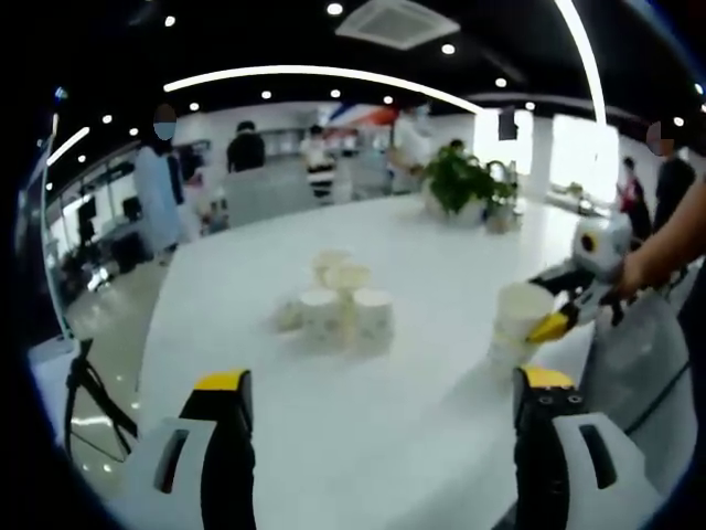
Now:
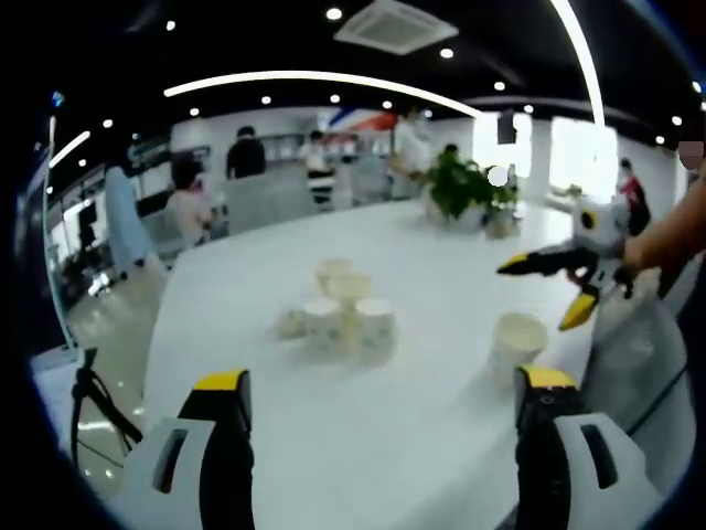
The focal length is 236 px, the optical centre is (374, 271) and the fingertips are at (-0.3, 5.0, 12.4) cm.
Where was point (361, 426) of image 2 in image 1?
[358, 419]
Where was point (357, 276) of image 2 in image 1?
[356, 267]
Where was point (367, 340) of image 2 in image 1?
[365, 331]
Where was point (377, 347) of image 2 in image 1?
[375, 338]
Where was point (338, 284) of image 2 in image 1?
[335, 274]
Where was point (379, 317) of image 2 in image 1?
[377, 309]
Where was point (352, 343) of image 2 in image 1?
[350, 334]
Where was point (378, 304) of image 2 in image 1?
[377, 295]
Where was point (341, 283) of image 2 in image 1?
[339, 273]
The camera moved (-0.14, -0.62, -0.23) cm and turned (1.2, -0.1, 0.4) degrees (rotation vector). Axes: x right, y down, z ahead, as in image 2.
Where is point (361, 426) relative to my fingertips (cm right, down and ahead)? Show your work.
Match in image 1: (358, 419)
Lens distortion: too large to triangulate
Depth by eye ≈ 22.8 cm
Right of the camera ≈ -1.6 cm
Down from the camera ≈ 17.8 cm
From the fingertips = (right, down, depth) - fingertips = (-1.6, 17.8, 22.8) - (-0.3, 5.0, 12.4) = (-1.3, 12.8, 10.4) cm
Would the fingertips close on that exact spot? no
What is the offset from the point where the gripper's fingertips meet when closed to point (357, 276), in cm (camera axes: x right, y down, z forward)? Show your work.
Match in image 1: (356, 267)
Lens distortion: small
With the camera's turn undone = (356, 267) rotated by (-1.2, 0.1, -0.4) degrees = (356, 272)
Disparity in y = 272 - 276 = -4 px, too small to triangulate
Depth by eye ≈ 38.1 cm
Right of the camera = (x - centre x) × depth / focal length = (357 - 374) × 38.1 / 236 = -2.7 cm
Down from the camera = (y - centre y) × depth / focal length = (276 - 271) × 38.1 / 236 = 0.8 cm
From the fingertips = (right, down, depth) - fingertips = (-2.7, 0.8, 38.1) - (-0.3, 5.0, 12.4) = (-2.4, -4.2, 25.7) cm
Would the fingertips close on that exact spot? no
